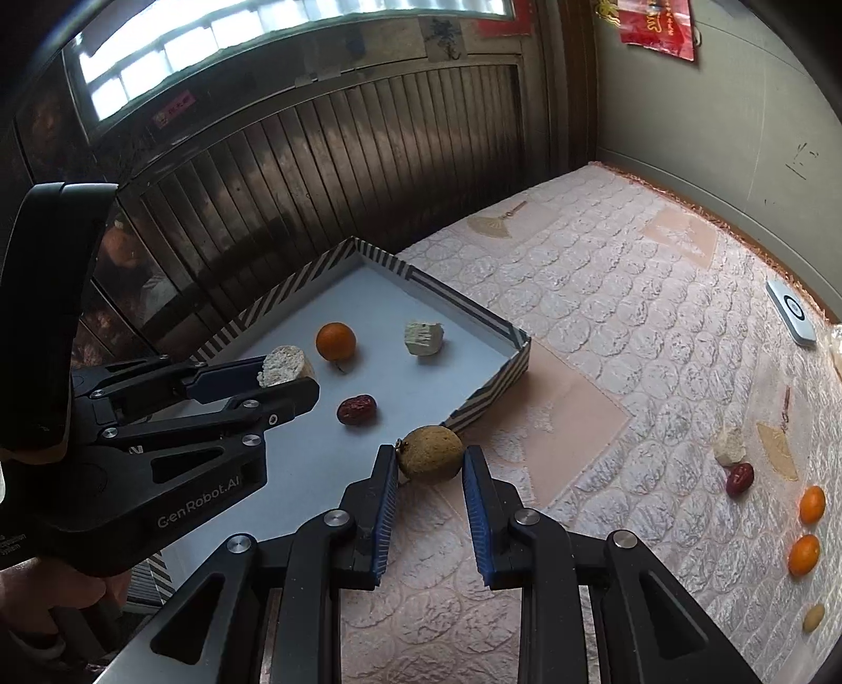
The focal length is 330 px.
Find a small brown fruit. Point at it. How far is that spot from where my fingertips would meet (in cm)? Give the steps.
Where the fingertips would meet: pixel (425, 463), depth ≈ 12.9 cm
Small brown fruit: pixel (431, 452), depth ≈ 11.4 cm
Ahead = object depth − fingertip depth = 11.4 − 12.9 = -1.5 cm
Right of the fingertips ≈ 0.2 cm
Down from the fingertips ≈ -0.8 cm
Total distance = √(ahead² + right² + down²) = √((-1.5)² + 0.2² + (-0.8)²) = 1.7 cm
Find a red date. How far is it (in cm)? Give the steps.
Pixel: (358, 409)
Edge pixels: (336, 416), (376, 405)
Size in the image = √((376 − 336)² + (416 − 405)²) = 41 px
Actual size ≈ 2.9 cm
Distance = focal length × actual size / size in the image = 330 × 2.9 / 41 = 23.3 cm
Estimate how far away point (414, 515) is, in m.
0.19
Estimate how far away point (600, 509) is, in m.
0.17
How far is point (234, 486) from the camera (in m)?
0.09
